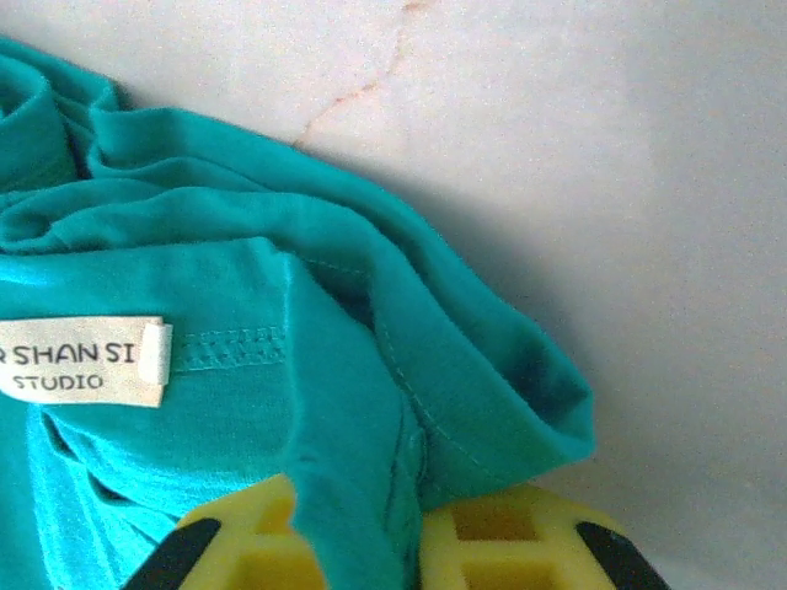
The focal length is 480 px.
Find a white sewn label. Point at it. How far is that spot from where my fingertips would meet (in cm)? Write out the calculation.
Where the fingertips would meet: pixel (398, 467), depth ≈ 9.4 cm
White sewn label: pixel (94, 359), depth ≈ 7.9 cm
Forward = object depth − fingertip depth = 7.9 − 9.4 = -1.5 cm
Right of the fingertips ≈ -5.1 cm
Down from the fingertips ≈ -2.3 cm
Total distance = √(forward² + right² + down²) = √((-1.5)² + (-5.1)² + (-2.3)²) = 5.8 cm
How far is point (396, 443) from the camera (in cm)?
6.5
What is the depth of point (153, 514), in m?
0.094
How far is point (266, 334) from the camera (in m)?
0.077
